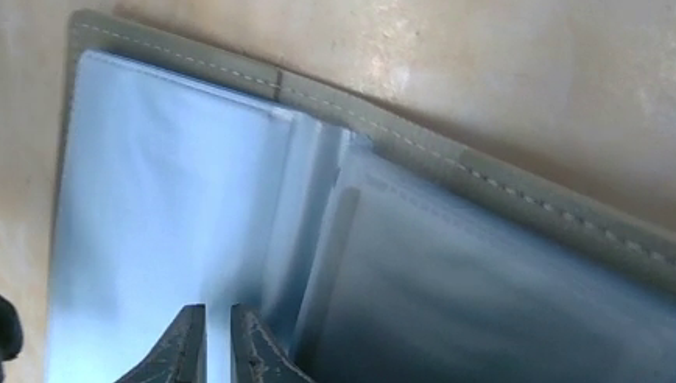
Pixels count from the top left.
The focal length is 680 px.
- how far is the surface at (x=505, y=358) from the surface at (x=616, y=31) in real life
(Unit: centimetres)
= 5.3
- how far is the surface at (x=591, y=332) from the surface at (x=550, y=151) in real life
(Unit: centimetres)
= 2.8
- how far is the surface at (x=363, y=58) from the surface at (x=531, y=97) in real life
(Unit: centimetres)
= 3.1
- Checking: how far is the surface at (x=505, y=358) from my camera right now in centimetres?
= 11.6
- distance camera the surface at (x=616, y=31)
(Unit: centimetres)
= 10.4
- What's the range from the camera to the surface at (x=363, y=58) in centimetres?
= 12.7
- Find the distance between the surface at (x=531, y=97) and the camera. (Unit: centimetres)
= 11.2
